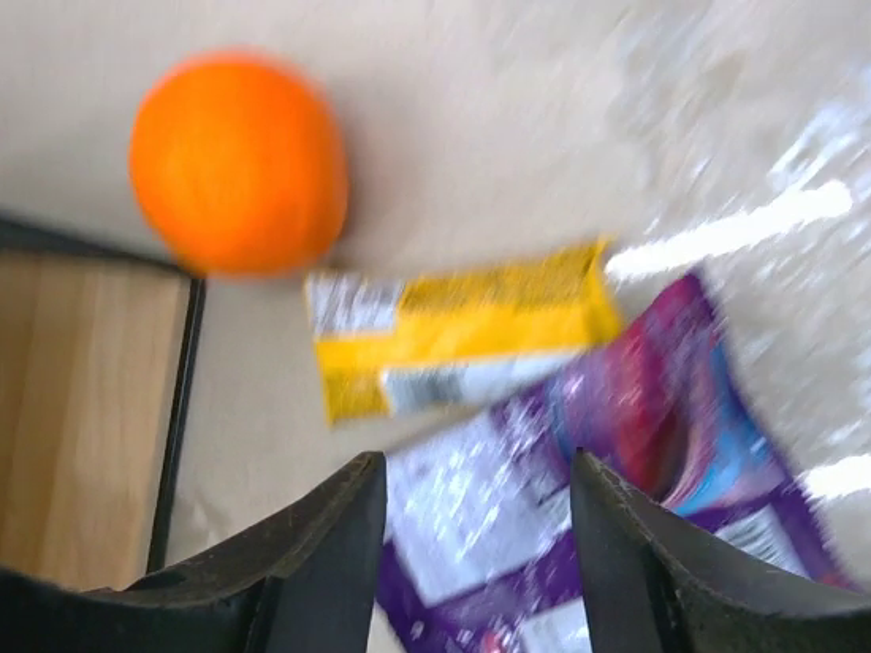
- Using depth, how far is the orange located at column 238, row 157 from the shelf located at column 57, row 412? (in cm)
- about 17.4 cm
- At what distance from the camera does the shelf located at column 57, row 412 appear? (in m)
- about 0.288 m
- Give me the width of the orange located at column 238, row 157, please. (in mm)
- about 71 mm
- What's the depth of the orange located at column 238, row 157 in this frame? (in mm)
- about 194 mm
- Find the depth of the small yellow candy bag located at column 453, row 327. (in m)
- about 0.224 m
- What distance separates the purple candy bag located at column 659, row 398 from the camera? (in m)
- about 0.197 m
